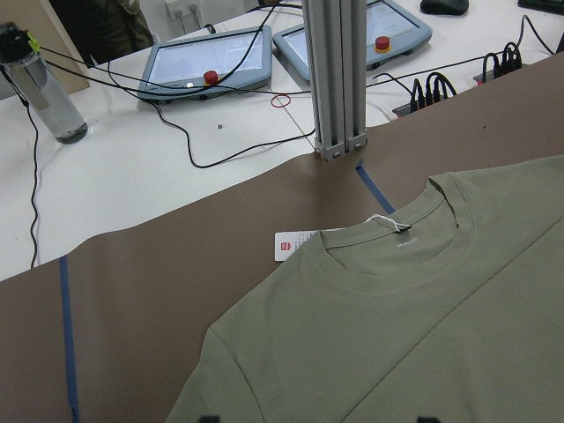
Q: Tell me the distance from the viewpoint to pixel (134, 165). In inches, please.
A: 30.9 inches.
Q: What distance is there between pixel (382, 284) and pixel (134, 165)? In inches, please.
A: 21.6 inches.
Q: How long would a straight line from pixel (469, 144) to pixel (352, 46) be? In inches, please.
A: 8.6 inches.
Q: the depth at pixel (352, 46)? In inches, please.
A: 17.6 inches.
